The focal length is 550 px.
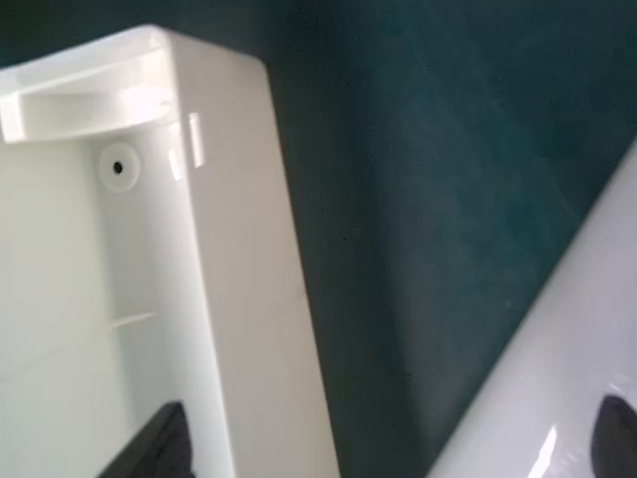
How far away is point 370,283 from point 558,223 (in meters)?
0.070

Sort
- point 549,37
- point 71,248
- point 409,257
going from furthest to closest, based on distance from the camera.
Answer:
point 71,248 > point 409,257 > point 549,37

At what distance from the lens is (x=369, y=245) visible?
0.665 ft

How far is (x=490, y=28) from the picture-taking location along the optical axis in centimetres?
17.6

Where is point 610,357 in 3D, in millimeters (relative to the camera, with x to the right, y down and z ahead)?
(73, 27, 135)

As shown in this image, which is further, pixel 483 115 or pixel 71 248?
pixel 71 248

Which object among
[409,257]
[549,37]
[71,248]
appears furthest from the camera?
[71,248]

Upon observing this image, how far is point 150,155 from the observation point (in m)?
0.227

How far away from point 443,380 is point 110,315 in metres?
0.136

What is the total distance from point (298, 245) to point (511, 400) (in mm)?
93

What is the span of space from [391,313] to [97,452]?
0.401 feet

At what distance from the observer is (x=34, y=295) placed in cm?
21.5

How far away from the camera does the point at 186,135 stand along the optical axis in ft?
0.507

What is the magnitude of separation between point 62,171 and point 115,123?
1.19 inches

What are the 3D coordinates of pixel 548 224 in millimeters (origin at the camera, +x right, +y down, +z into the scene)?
(79, -5, 180)

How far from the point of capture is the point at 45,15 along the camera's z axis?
0.233 m

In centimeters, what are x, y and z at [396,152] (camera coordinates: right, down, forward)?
(2.9, -3.0, 19.4)

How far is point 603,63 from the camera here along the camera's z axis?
0.543ft

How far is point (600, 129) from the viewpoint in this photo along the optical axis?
17.0cm

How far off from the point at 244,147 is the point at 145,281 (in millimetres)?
83

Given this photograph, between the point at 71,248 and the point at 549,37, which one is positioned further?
the point at 71,248

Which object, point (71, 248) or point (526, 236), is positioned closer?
point (526, 236)

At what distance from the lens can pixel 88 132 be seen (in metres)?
0.209
